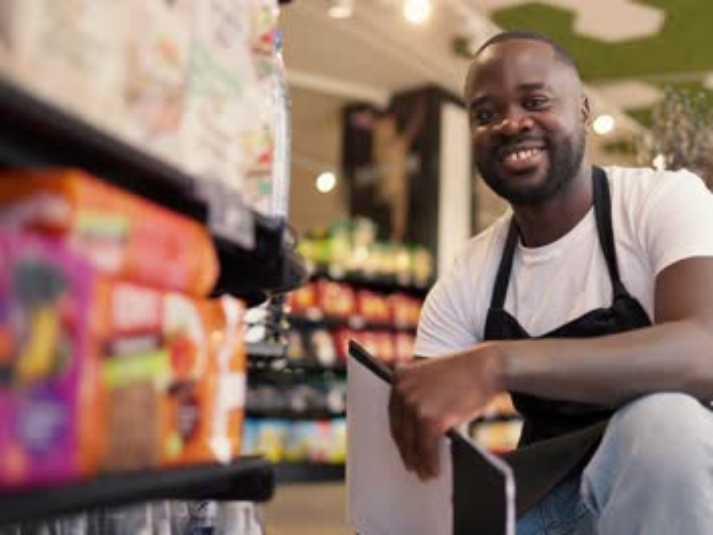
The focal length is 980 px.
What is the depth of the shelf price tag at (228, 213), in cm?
95.3
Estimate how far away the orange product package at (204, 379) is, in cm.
98.6
